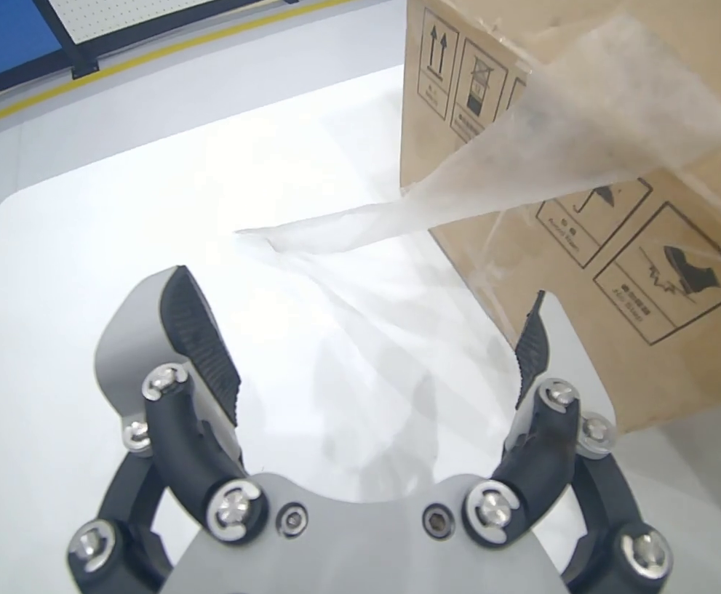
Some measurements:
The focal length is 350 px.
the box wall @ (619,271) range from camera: 4.9 inches
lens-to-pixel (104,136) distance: 54.9 inches
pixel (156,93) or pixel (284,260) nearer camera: pixel (284,260)
